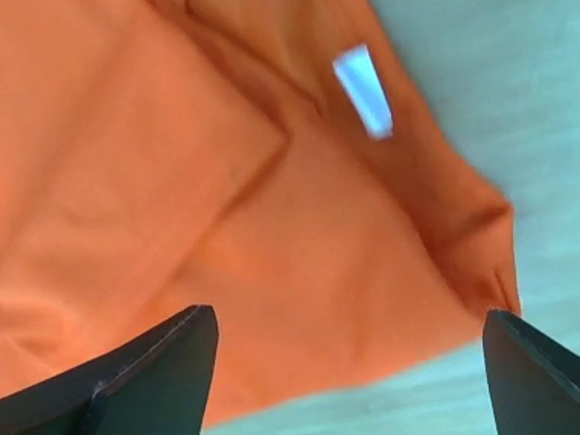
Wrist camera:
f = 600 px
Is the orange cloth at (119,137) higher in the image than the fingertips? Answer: yes
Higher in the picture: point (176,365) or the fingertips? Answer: the fingertips
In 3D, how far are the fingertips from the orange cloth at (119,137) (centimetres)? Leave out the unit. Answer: 13.1
